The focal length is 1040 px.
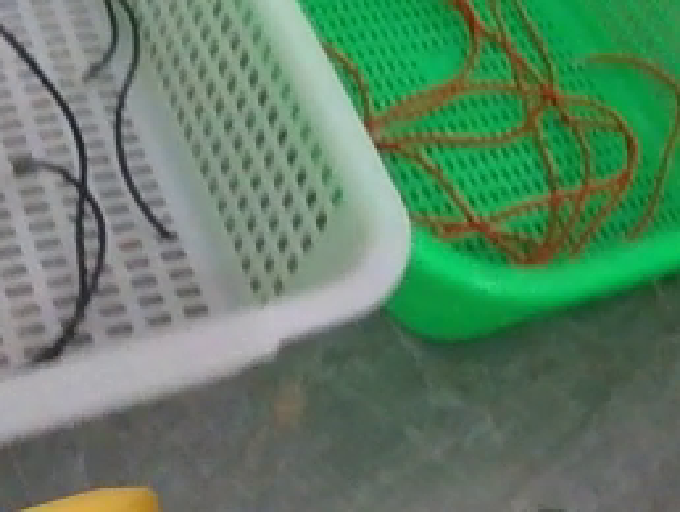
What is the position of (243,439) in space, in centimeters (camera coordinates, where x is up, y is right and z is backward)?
(-7.0, -3.7, -41.8)

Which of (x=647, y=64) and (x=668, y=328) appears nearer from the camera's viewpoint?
(x=668, y=328)

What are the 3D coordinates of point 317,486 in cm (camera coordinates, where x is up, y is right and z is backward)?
(-8.8, -0.8, -41.2)

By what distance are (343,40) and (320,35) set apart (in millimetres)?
13

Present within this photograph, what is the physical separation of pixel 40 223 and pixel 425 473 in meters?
0.190

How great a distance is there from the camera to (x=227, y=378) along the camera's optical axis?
430mm

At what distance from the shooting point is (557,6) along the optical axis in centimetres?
59.8

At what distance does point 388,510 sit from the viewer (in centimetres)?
41.3

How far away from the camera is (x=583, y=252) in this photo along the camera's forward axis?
1.640 feet

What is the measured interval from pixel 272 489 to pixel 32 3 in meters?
0.269

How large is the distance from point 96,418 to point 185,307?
56mm

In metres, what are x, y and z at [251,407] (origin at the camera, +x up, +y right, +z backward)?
(-0.059, -0.034, -0.426)

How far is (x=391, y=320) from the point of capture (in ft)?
1.512

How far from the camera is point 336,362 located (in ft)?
1.459

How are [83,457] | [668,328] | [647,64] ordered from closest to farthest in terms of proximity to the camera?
[83,457] < [668,328] < [647,64]

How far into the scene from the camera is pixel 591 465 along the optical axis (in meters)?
0.441

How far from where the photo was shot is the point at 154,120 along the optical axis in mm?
485

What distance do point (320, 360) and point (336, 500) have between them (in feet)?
0.198

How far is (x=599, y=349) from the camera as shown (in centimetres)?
47.5

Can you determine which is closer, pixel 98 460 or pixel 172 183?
pixel 98 460

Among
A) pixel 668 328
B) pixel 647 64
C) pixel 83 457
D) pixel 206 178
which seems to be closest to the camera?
pixel 83 457

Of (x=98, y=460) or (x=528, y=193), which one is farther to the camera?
(x=528, y=193)

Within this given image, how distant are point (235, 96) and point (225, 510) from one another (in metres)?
0.162
